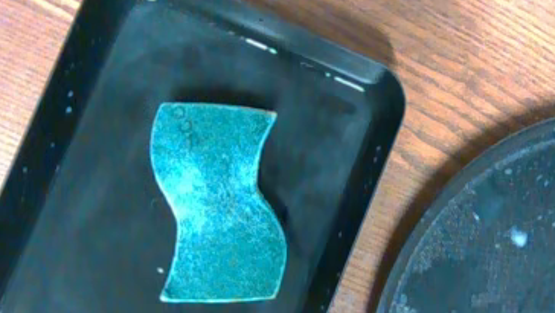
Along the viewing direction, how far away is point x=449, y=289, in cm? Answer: Close to 32.2 cm.
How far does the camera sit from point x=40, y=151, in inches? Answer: Approximately 11.4 in.
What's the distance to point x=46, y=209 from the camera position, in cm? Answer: Roughly 31.1 cm from the viewpoint.
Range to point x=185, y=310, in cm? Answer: Close to 31.5 cm.
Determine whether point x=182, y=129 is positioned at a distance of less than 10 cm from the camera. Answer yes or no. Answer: No.
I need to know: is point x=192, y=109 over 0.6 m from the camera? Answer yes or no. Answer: No.
